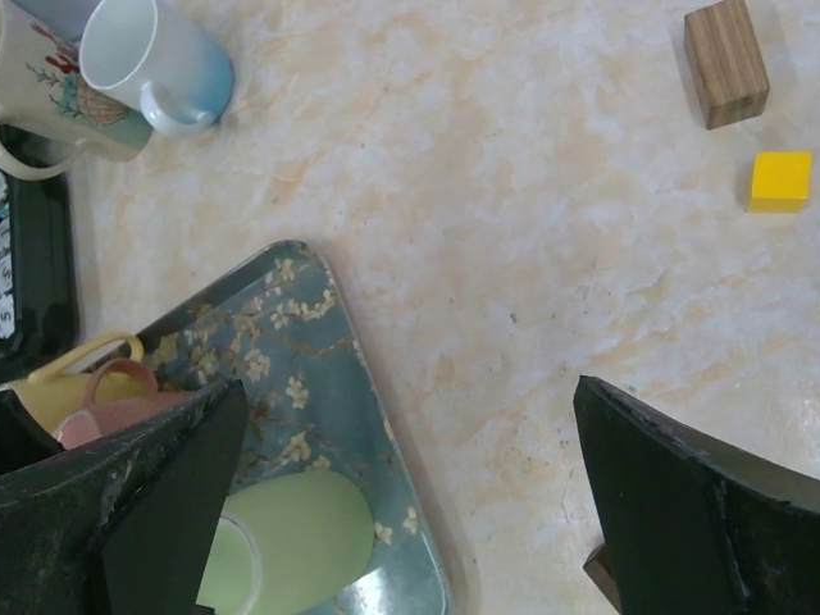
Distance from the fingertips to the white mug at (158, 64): 15.6 inches.
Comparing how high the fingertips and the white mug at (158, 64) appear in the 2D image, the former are lower.
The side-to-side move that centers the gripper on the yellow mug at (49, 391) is 10.3 inches to the left.
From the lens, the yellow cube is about 11.2 inches away.
